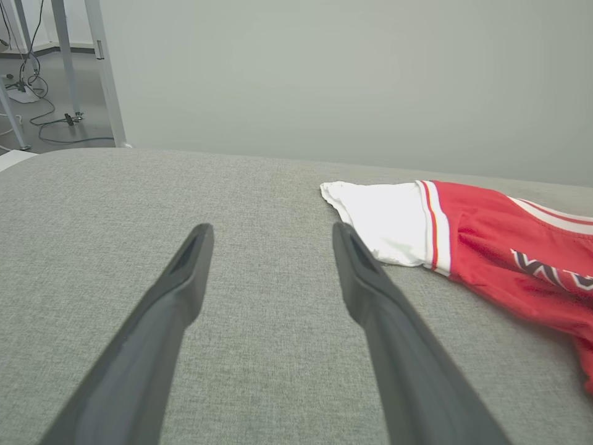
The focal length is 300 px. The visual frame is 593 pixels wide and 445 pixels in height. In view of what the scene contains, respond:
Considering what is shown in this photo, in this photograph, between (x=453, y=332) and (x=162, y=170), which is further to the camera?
(x=162, y=170)

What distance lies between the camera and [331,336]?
8.08 inches

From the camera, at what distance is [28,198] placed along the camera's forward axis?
0.918 ft

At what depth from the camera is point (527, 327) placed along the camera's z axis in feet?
0.763

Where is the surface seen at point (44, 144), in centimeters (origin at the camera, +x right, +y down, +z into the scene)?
(-104.0, -32.4, 110.3)

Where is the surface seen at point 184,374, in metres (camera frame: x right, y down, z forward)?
(-0.066, 0.090, 0.171)

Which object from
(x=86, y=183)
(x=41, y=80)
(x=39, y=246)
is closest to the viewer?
(x=39, y=246)

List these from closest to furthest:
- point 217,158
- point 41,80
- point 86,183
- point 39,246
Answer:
point 39,246
point 86,183
point 217,158
point 41,80

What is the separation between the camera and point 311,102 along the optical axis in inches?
23.29

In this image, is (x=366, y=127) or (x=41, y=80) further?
(x=41, y=80)

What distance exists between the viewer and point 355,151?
655mm

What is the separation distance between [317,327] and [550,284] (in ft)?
0.589

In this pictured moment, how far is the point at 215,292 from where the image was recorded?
0.713 ft

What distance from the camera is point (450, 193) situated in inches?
12.18

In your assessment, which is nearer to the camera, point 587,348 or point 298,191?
point 587,348

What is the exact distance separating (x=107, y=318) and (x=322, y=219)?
201 mm

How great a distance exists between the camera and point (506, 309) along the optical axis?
0.242 m

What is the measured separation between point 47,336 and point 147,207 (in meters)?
0.141

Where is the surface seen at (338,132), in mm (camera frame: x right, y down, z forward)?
(86, -187, 630)

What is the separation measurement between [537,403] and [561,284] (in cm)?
8.8

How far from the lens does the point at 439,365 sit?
6.4 cm

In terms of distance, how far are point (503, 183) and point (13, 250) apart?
22.72 inches

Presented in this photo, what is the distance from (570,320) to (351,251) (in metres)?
0.201
